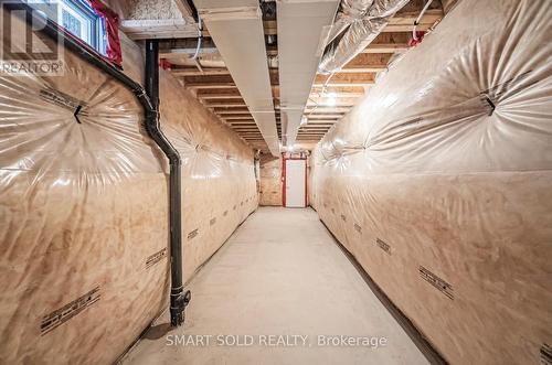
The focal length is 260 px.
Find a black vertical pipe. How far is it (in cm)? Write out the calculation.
Pixel: (174, 188)
Edge pixels: (150, 40), (183, 320)
Span in pixels = sqrt((183 - 150)^2 + (320 - 40)^2) = 282 px
Physical span: about 228.0 cm
Depth = focal length * physical span / span in pixels = 260 * 228.0 / 282 = 210.2 cm
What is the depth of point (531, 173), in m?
1.106
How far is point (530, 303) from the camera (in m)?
1.116
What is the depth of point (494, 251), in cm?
124.5
